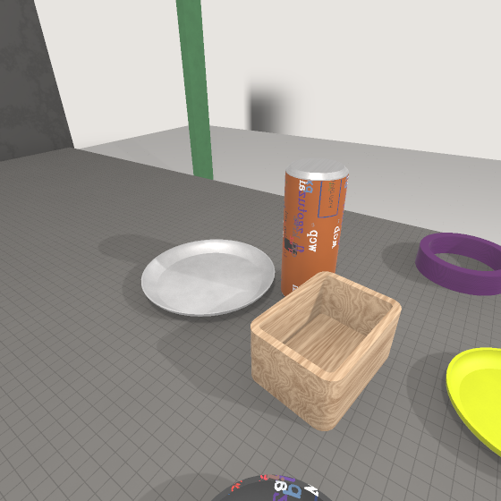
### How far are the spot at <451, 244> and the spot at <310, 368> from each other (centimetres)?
30.2

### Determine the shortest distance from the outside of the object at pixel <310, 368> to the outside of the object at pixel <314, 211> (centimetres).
0.9

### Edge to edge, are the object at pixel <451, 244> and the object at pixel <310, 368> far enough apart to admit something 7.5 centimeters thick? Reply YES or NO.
YES

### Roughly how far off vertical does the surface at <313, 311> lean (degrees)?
1

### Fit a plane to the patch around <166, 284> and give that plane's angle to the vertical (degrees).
90

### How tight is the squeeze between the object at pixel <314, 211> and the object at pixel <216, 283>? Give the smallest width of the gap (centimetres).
0.7

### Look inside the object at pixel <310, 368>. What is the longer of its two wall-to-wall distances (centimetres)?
8.8

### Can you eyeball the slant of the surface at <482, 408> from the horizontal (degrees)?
0

